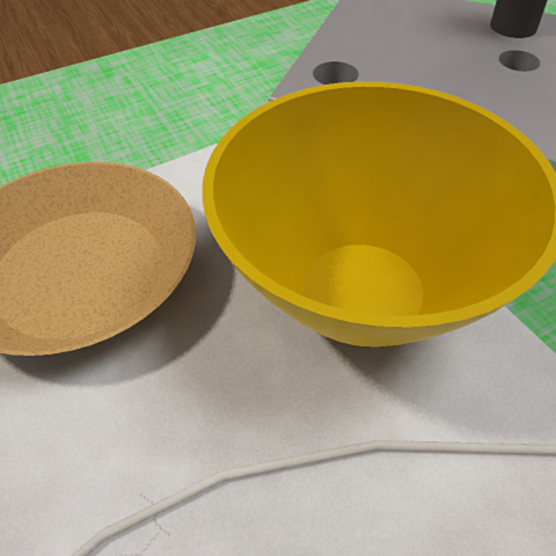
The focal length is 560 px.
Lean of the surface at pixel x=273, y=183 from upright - 28 deg
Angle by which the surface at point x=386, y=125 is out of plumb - 24 deg
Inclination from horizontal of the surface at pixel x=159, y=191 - 46 deg
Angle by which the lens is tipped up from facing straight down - 39 deg
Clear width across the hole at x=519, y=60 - 1.9 cm
